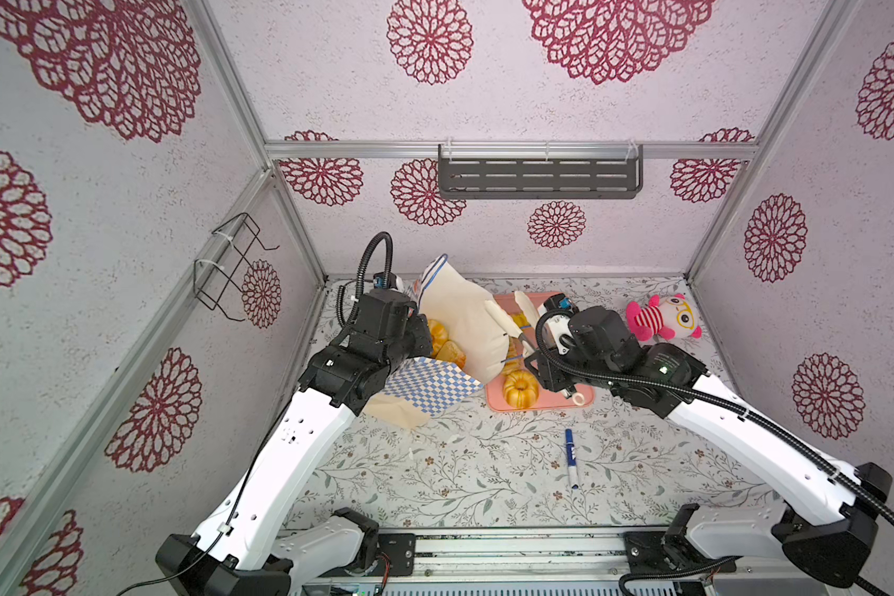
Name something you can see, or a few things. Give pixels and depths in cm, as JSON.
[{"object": "checkered paper bag", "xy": [414, 390], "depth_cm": 80.7}, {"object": "black wire rack", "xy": [218, 284], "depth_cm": 77.4}, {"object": "metal base rail", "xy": [444, 553], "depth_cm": 77.1}]
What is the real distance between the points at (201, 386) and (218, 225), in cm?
32.9
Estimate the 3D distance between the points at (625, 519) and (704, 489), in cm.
19.1
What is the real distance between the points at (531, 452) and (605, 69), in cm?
84.7
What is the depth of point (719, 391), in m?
0.461
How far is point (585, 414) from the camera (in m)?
0.949
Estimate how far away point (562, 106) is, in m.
0.887
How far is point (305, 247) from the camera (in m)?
1.156
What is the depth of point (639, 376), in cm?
47.8
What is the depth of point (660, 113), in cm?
90.4
